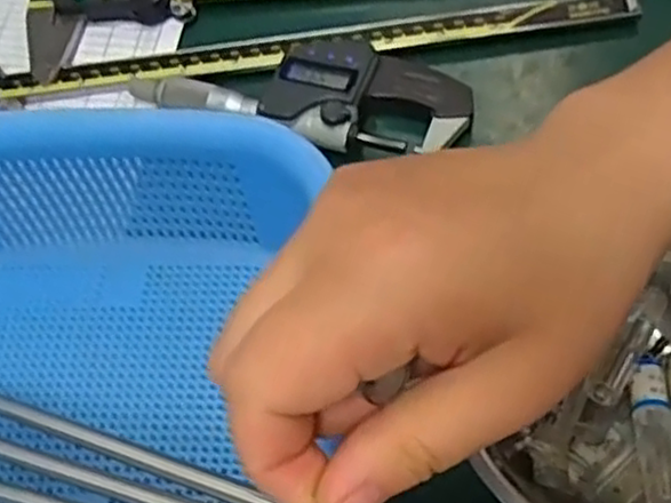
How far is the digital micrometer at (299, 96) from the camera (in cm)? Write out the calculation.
Endpoints: (130, 83), (473, 116)
Physical size ~ 16.1 cm
Apparent size = sqrt((473 - 130)**2 + (116 - 83)**2) = 345 px
Focal length ~ 800 px
Depth = focal length * physical size / apparent size = 800 * 16.1 / 345 = 37.3 cm
